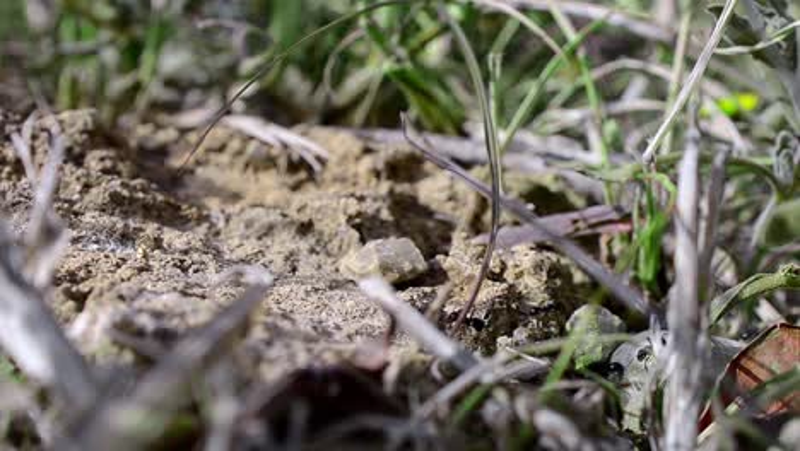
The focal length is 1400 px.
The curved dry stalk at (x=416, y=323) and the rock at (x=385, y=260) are 3 inches apart.
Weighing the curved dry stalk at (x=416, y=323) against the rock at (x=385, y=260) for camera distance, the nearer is the curved dry stalk.
